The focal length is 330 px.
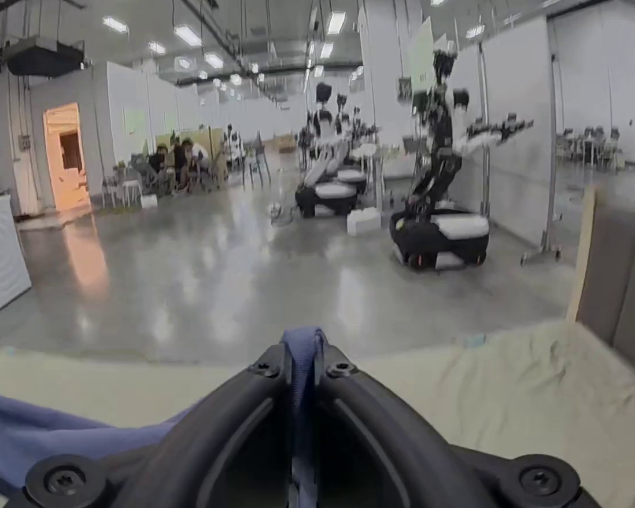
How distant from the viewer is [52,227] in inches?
173.39

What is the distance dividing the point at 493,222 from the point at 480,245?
995 millimetres

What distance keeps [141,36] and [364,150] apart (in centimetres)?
691.6

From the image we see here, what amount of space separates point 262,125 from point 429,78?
4875mm

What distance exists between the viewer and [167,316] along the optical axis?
1.916m

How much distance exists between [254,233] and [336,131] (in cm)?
148.4

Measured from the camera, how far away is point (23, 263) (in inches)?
82.39

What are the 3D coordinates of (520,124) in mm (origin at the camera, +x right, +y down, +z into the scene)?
(1392, -832, 1838)

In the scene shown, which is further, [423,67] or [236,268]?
[423,67]

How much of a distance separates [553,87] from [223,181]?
6.218 m

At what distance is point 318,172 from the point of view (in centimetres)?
374.0

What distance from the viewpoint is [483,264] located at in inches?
88.75

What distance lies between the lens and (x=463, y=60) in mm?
2810

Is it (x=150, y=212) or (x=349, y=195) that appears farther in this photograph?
(x=150, y=212)

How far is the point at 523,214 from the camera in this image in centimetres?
238.9

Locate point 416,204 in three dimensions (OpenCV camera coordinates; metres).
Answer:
(0.711, -0.342, 2.268)

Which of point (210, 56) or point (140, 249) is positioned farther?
point (210, 56)

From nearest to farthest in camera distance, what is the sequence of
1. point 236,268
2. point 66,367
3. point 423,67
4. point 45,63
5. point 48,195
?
point 66,367, point 236,268, point 423,67, point 45,63, point 48,195

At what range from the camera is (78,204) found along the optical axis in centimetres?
605.5

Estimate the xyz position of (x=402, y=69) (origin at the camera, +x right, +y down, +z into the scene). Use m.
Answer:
(1.555, -3.220, 5.076)

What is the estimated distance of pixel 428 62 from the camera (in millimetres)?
3015

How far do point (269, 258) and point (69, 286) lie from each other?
1.800 m

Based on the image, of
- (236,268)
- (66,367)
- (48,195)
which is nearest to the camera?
(66,367)
